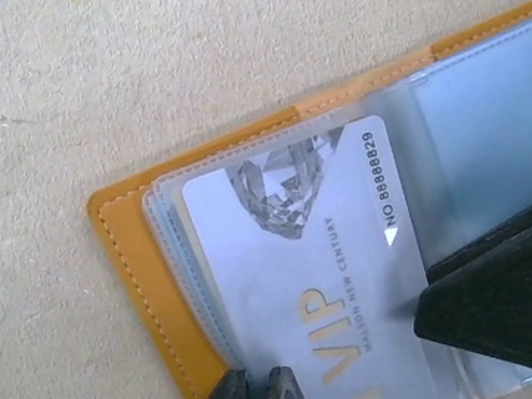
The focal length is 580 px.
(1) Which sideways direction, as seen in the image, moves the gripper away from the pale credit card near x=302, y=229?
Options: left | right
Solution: left
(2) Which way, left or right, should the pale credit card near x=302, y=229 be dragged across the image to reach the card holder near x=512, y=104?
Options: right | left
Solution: right
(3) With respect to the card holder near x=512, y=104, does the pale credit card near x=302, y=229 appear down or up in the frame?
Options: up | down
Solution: down
